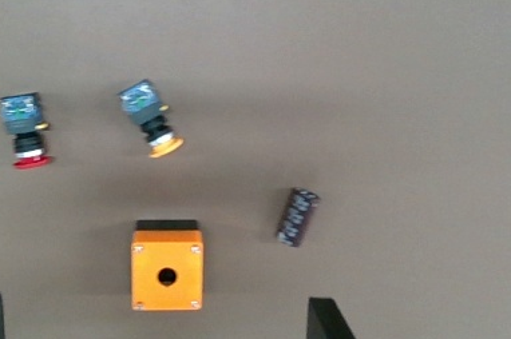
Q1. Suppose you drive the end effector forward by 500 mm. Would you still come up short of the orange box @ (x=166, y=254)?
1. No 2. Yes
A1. 1. No

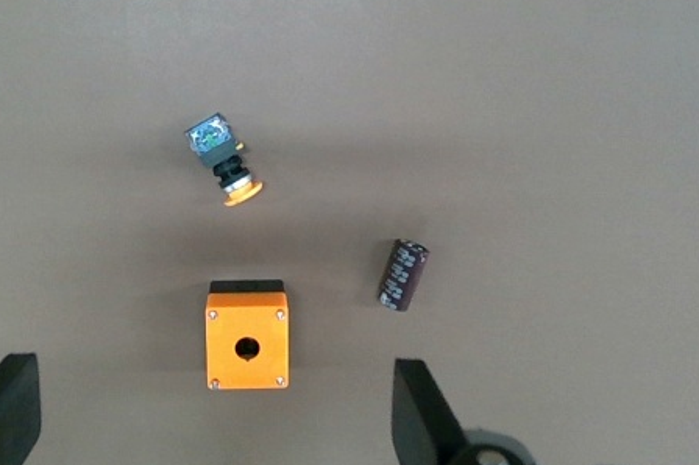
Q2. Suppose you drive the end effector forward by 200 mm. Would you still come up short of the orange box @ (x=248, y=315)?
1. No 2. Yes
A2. 2. Yes

